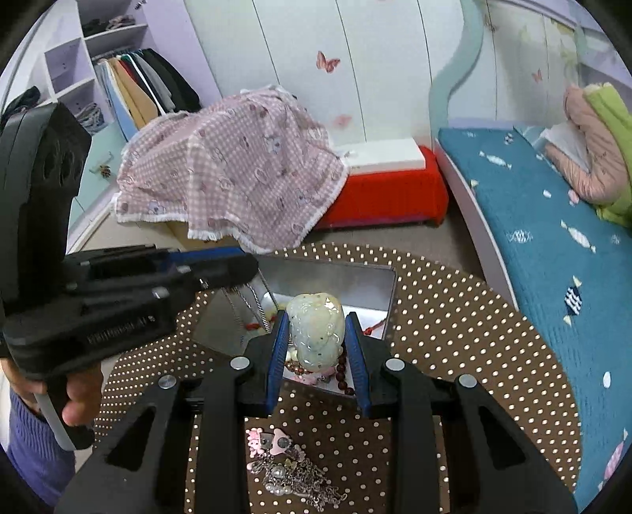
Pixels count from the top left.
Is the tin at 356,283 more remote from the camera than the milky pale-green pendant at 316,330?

Yes

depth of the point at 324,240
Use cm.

Roughly 135.2 cm

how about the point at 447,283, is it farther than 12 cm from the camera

Yes

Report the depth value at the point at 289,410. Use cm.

Roughly 17.6 cm

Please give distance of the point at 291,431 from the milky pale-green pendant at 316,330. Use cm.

Roughly 11.6 cm

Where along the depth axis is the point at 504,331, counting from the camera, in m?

Roughly 0.164 m

